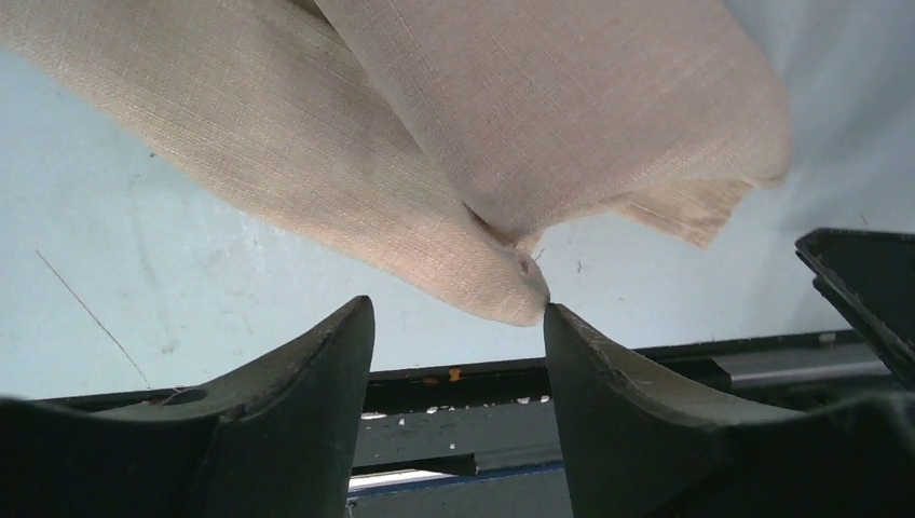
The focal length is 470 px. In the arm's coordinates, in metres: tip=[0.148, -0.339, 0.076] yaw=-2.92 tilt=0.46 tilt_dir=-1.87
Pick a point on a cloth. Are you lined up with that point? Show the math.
Cloth: at (586, 107)
Spot straight below the gripper: (419, 234)
Gap right in the picture: about 0.040 m
Gap up in the picture: about 0.063 m
Picture right, in the arm's axes = (cos(yaw), sin(yaw)) = (cos(-2.92), sin(-2.92)) = (-0.976, -0.220)
Picture up, in the arm's axes = (-sin(yaw), cos(yaw)) = (0.220, -0.976)
Move = gap right * picture right + gap up * picture up = 0.040 * (-0.976, -0.220) + 0.063 * (0.220, -0.976) = (-0.025, -0.070) m
Target = tip + move = (0.148, -0.339) + (-0.025, -0.070) = (0.123, -0.409) m
Distance to move = sqrt((-0.025)^2 + (-0.070)^2) = 0.074 m
Lined up (within 0.02 m)? 0.074 >= 0.02, so no
